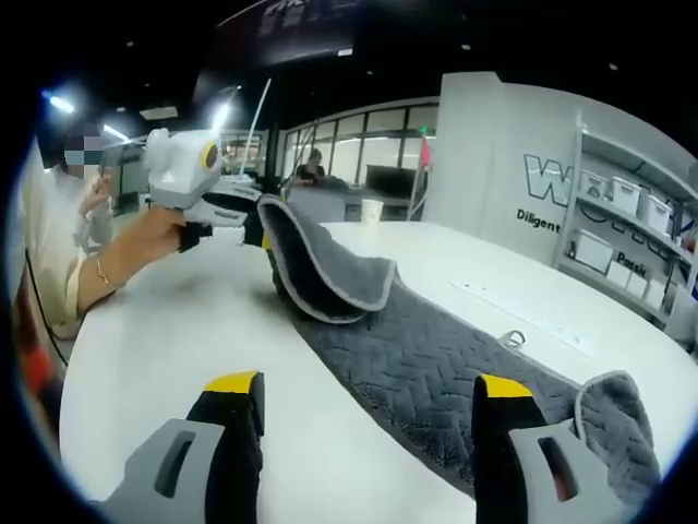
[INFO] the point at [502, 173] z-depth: 2.02 meters
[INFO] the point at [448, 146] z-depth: 2.33 meters
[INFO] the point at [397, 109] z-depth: 3.36 meters
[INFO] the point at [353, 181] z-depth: 4.46 meters
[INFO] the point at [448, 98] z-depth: 2.12 meters
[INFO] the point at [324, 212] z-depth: 2.26 meters
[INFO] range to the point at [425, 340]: 0.22 meters
